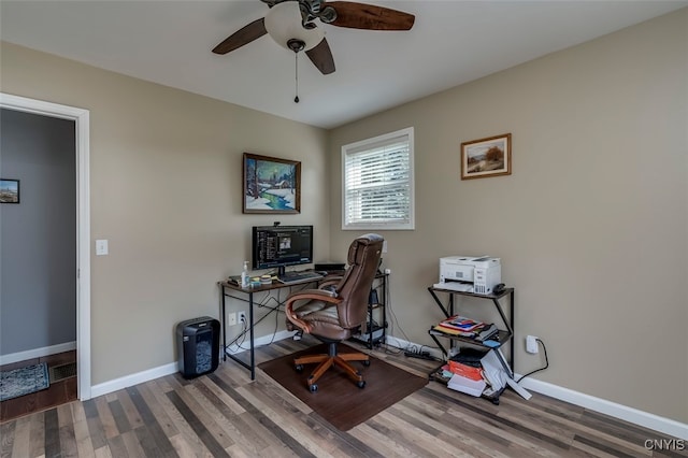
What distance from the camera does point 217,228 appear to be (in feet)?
10.1

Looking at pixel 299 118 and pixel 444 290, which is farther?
pixel 299 118

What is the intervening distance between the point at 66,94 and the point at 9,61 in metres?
0.31

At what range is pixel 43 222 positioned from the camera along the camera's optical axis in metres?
3.15

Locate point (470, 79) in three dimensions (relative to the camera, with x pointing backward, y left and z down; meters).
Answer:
(-2.68, -1.05, -1.25)

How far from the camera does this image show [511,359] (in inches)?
98.0

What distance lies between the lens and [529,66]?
2.41m

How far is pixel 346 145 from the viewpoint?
383 cm

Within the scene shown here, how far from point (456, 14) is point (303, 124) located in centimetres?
224

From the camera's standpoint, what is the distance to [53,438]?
1918 mm

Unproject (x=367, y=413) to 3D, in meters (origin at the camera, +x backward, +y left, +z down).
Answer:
(-2.16, -0.16, 1.24)

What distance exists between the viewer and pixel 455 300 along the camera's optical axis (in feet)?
9.23

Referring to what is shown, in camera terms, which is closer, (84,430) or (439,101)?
(84,430)

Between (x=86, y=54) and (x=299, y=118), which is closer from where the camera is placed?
(x=86, y=54)

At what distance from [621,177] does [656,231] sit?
0.38 metres

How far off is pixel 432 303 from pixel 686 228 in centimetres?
177

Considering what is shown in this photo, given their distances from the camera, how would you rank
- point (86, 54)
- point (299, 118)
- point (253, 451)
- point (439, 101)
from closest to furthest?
point (253, 451) → point (86, 54) → point (439, 101) → point (299, 118)

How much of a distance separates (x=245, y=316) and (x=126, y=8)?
2598mm

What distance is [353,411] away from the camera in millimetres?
2182

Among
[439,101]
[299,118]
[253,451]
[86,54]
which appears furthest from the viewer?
[299,118]

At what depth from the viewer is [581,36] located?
6.85 ft

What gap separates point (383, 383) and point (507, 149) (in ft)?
6.86

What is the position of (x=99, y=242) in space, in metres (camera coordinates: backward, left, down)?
(-2.42, 1.84, 0.10)
